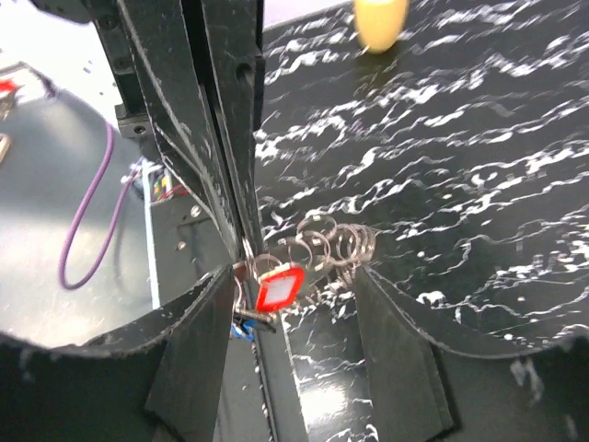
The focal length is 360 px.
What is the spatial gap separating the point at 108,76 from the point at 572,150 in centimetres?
59.7

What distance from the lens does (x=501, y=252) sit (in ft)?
1.484

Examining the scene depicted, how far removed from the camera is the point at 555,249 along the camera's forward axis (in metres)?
0.444

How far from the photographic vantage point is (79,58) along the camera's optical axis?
0.390 metres

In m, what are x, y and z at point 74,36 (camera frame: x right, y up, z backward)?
(-0.242, 0.203, -0.384)

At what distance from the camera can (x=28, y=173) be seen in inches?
24.57

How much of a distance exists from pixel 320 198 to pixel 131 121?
352 mm

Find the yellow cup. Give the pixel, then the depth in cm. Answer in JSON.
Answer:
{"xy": [380, 20], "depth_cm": 52.7}

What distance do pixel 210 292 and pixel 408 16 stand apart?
66.3 centimetres

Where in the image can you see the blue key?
[243,331]

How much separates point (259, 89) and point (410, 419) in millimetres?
136

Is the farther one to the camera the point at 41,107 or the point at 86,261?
the point at 41,107

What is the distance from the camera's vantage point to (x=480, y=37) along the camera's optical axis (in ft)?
1.877

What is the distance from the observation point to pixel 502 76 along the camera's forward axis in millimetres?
540

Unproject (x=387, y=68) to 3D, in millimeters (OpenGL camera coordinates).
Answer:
(145, 252, -579)

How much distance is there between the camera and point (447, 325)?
0.084 m

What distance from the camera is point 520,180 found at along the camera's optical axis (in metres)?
0.481

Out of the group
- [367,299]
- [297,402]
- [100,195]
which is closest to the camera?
[367,299]
